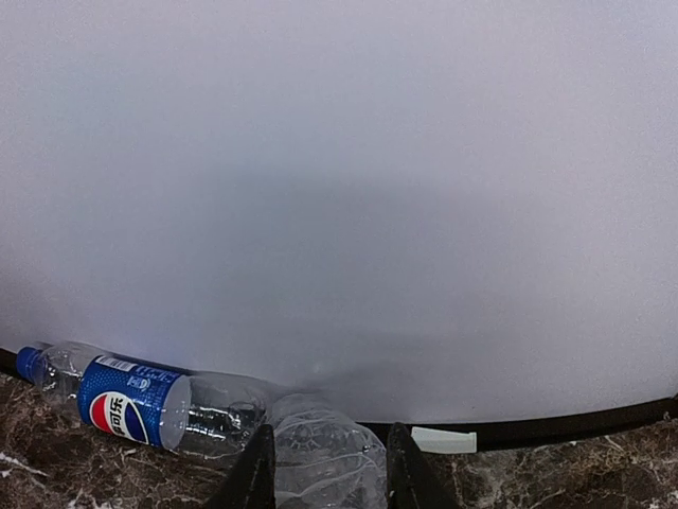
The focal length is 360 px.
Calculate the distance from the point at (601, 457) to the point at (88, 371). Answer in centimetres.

45.7 centimetres

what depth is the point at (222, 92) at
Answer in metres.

0.149 metres

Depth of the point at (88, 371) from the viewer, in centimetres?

23.0 centimetres

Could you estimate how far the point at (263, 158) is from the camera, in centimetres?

16.7 centimetres

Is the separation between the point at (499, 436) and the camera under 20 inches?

yes

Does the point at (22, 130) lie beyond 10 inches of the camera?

no

